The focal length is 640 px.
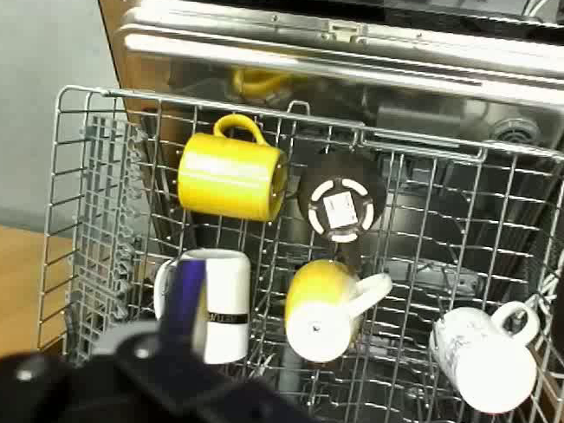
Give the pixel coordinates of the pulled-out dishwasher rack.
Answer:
[483, 152]

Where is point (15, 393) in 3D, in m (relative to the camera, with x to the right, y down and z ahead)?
(-0.041, 0.028, 0.097)

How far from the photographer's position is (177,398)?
0.097m

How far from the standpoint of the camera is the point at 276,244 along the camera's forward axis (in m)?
0.731

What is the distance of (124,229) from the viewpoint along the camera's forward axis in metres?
0.665

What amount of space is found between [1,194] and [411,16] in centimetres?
114.3

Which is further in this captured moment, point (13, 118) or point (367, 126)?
point (13, 118)

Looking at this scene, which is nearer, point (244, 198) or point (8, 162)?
point (244, 198)

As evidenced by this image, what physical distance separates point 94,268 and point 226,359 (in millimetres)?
179

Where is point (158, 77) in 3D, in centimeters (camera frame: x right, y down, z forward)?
(-14.5, -15.6, 73.9)

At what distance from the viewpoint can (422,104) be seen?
720 mm

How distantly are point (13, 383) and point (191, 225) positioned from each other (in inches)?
26.27

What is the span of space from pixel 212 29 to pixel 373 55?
0.579ft

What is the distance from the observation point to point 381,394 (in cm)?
77.5

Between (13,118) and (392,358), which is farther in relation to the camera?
(13,118)

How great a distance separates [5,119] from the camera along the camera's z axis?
4.744ft

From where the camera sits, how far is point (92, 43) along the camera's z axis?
138.4 centimetres

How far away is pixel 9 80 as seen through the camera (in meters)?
1.429
